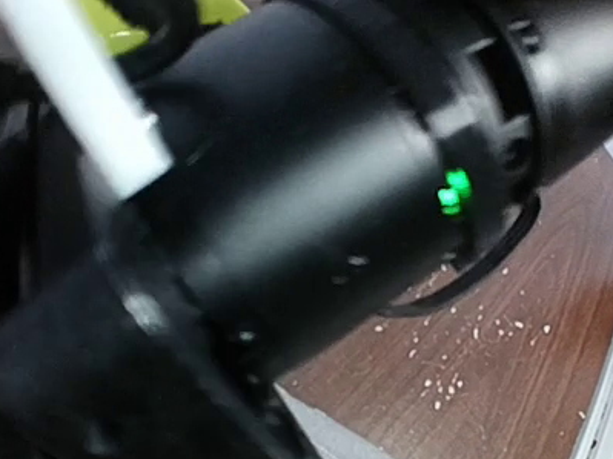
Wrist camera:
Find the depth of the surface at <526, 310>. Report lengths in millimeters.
338
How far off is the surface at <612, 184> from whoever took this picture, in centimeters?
54.9
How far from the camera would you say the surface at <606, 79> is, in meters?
0.076
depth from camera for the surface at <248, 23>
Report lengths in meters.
0.075
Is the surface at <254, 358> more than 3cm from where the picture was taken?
Yes.
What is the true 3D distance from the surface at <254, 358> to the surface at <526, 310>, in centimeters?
31.9
